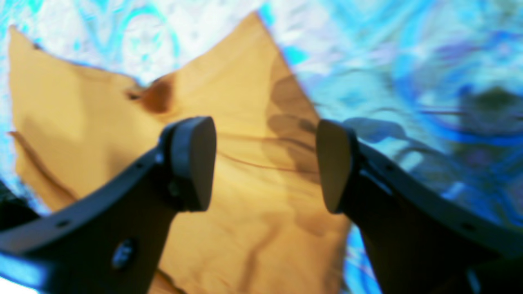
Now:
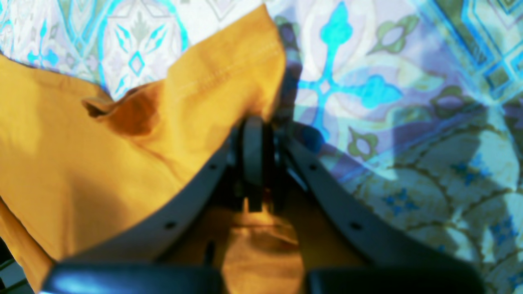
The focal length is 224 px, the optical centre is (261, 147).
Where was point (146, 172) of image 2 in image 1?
hidden
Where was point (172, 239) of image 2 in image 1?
on the gripper
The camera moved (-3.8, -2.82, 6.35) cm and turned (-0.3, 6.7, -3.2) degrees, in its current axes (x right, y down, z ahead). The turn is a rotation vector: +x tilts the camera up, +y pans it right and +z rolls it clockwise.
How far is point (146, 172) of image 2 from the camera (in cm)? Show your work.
Match in image 1: hidden, so can't triangulate
Estimated depth ≈ 16.3 cm
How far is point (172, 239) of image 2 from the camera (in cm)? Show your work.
Match in image 1: it moves with the camera, so can't triangulate
Estimated depth ≈ 5.2 cm
